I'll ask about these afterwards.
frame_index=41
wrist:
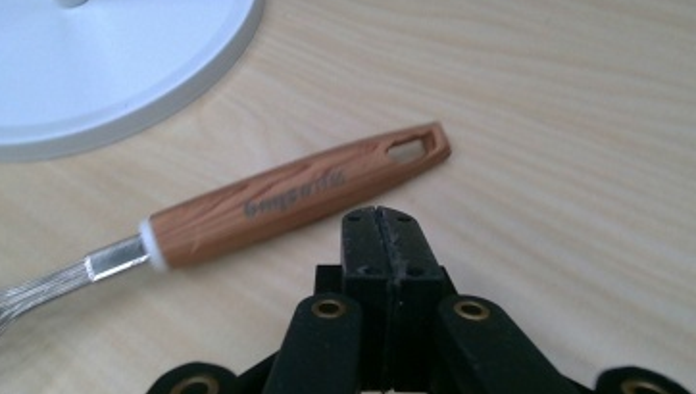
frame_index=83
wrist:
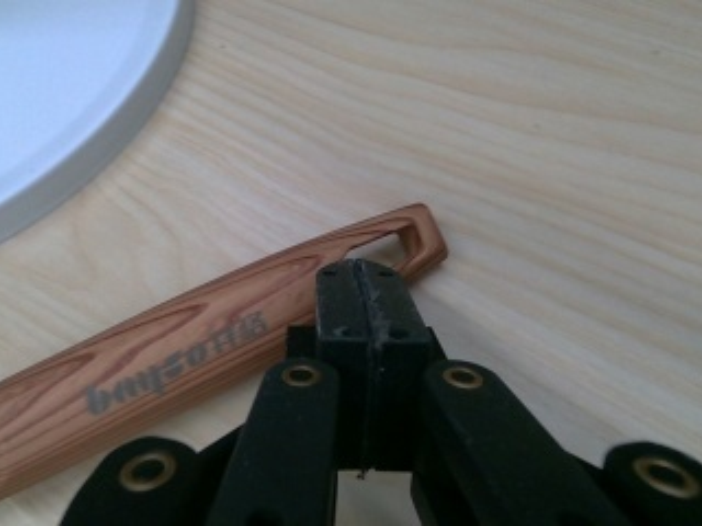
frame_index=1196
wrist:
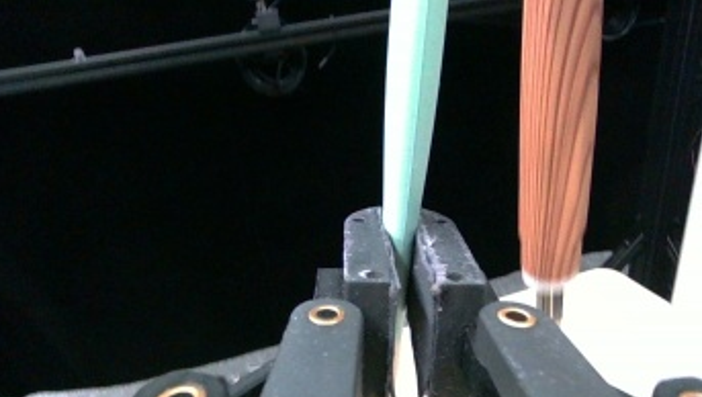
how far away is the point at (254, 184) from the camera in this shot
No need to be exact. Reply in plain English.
From where the picture was taken, the point at (254, 184) is about 1081 mm away.
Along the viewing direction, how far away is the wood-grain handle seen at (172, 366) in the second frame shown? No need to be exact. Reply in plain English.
From where the picture was taken, the wood-grain handle seen at (172, 366) in the second frame shown is about 84 mm away.
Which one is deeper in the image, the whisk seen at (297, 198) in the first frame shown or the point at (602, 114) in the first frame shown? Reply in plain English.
Measured from the camera, the farther of the point at (602, 114) in the first frame shown and the whisk seen at (297, 198) in the first frame shown is the point at (602, 114) in the first frame shown.
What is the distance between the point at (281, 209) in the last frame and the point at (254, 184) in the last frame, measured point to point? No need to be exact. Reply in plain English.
The real-world distance between the point at (281, 209) in the last frame and the point at (254, 184) in the last frame is approximately 92 mm.
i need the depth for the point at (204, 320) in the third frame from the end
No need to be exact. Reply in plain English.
In camera coordinates, the point at (204, 320) in the third frame from the end has a depth of 148 mm.
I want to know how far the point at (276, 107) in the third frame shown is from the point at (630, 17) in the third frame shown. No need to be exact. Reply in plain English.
The distance from the point at (276, 107) in the third frame shown to the point at (630, 17) in the third frame shown is 954 mm.
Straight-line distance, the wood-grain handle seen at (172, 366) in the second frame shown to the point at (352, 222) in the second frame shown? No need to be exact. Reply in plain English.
Taking depth into account, the wood-grain handle seen at (172, 366) in the second frame shown and the point at (352, 222) in the second frame shown are 66 mm apart.
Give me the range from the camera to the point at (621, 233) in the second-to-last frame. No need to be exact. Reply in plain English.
From the look of it, the point at (621, 233) in the second-to-last frame is 130 mm from the camera.
